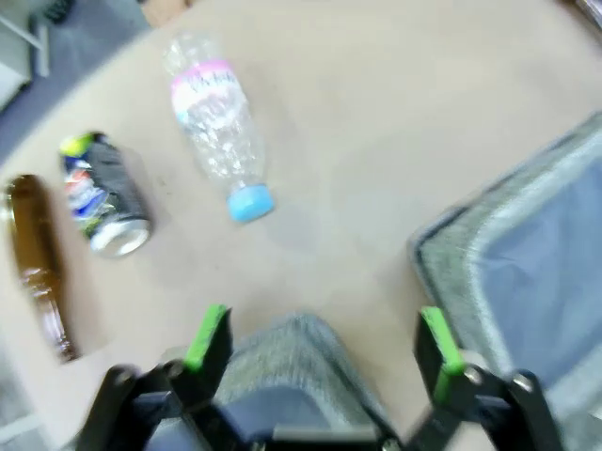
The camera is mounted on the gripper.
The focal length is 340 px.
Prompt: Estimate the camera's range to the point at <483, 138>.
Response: about 0.255 m

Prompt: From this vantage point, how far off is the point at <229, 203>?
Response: about 0.265 m

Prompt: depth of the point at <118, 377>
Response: about 0.086 m

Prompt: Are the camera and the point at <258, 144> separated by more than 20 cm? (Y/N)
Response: Y

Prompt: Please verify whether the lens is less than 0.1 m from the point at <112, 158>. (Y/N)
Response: N

